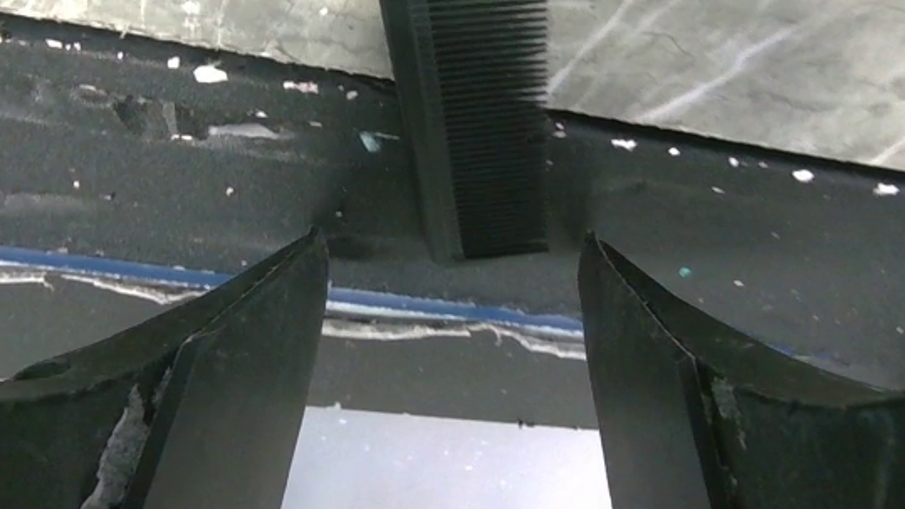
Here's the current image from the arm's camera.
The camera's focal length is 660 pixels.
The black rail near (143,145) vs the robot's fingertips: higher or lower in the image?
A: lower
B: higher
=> B
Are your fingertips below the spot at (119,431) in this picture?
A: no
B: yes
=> A
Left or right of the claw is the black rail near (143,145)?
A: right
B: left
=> B
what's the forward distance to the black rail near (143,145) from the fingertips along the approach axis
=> 0.5 cm
